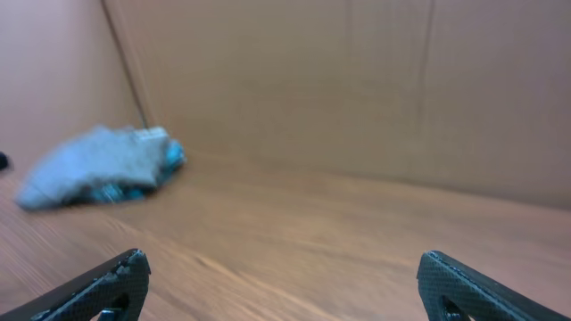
* **farther one between the spot at pixel (505,53) and the spot at pixel (182,49):** the spot at pixel (182,49)
* **the spot at pixel (475,110) or the spot at pixel (268,37) in front:** the spot at pixel (475,110)
* **the spot at pixel (164,170) distance from lens:** 69.7 cm
* **the spot at pixel (52,129) depth estimate:** 83.7 cm
* **the spot at pixel (139,300) camera distance:** 9.0 cm
